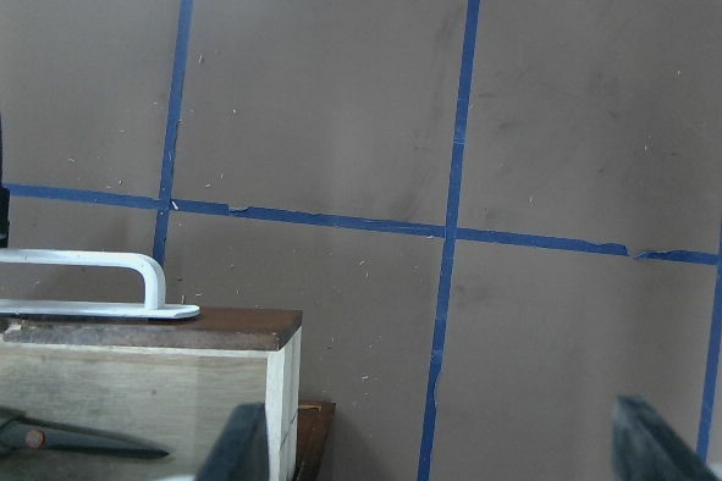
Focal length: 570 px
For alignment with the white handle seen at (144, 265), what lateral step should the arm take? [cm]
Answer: For the white handle seen at (144, 265): 17 centimetres left.
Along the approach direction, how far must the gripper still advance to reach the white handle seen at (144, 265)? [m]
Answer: Still 0.19 metres.
